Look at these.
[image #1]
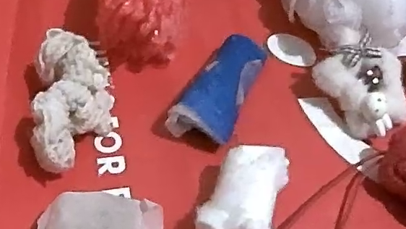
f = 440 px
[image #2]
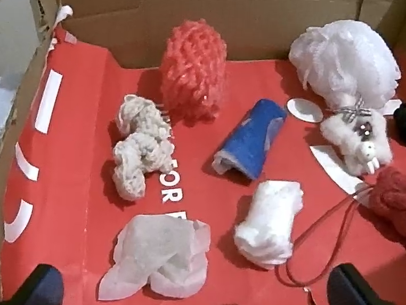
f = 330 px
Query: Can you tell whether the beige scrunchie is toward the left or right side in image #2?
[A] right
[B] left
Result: B
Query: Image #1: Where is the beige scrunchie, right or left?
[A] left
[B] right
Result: A
